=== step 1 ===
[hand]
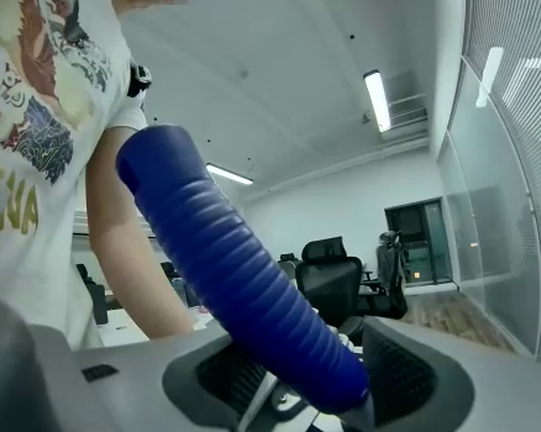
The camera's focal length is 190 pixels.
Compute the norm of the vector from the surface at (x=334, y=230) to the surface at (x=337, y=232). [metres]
0.11 metres
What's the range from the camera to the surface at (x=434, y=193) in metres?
2.76 metres
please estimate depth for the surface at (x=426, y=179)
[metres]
2.86 metres
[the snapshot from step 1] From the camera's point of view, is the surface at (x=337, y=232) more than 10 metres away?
no
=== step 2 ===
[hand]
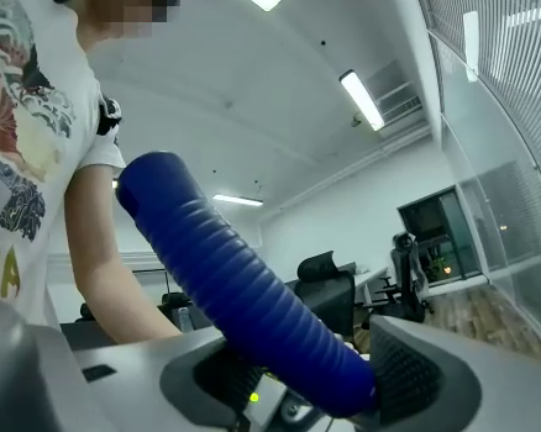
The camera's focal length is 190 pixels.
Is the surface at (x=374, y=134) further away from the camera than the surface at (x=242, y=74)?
yes
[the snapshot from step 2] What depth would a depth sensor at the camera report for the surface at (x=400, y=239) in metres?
2.17 metres
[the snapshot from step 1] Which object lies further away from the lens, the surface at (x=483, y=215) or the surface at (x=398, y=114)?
the surface at (x=398, y=114)
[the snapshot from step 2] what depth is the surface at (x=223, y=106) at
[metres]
2.74 metres
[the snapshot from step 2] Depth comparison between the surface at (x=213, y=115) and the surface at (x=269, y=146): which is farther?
the surface at (x=269, y=146)
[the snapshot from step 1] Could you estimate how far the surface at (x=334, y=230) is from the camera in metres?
4.03 metres
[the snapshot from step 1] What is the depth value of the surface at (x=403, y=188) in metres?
3.16 metres
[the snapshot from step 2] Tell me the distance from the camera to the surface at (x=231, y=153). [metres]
3.71 metres
